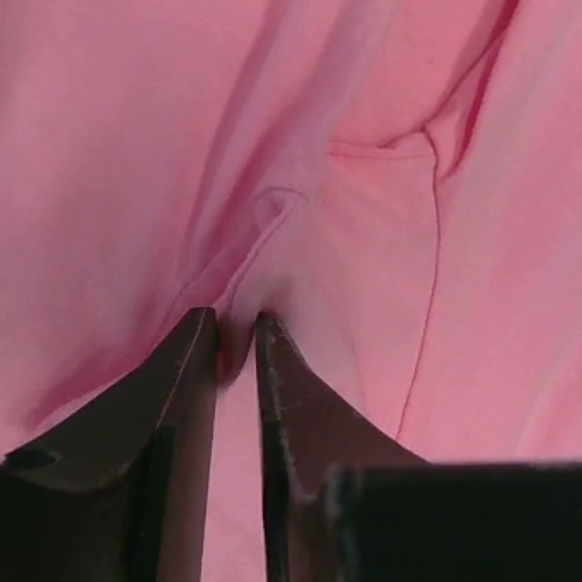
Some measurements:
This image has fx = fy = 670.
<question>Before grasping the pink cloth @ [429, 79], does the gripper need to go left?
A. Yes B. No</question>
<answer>B</answer>
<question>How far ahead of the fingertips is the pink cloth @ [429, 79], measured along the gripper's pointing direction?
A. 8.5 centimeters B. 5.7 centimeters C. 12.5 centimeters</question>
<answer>B</answer>
